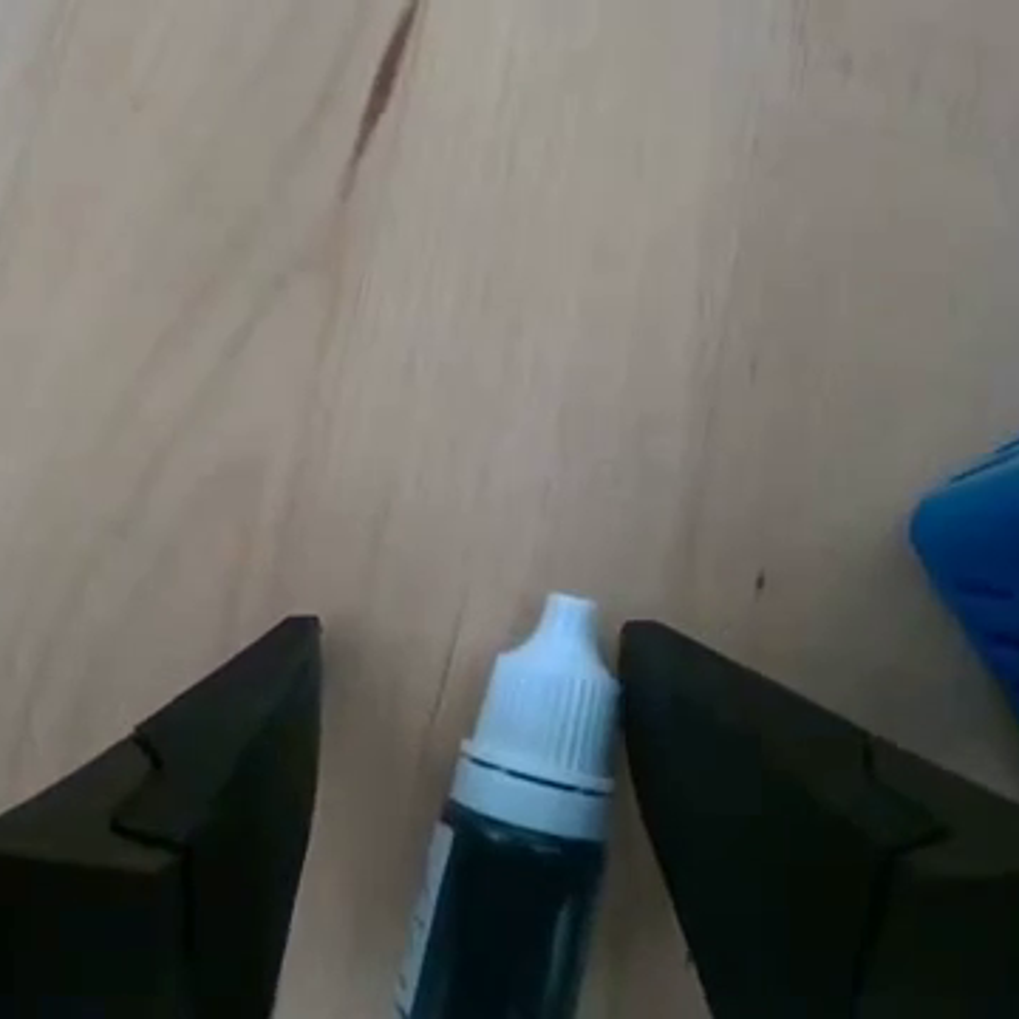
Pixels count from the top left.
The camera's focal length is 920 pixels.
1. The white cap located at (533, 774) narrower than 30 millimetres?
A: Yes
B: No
A
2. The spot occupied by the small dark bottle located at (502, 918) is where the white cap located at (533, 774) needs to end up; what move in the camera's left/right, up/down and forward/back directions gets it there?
Left by 4 millimetres, down by 15 millimetres, back by 2 millimetres
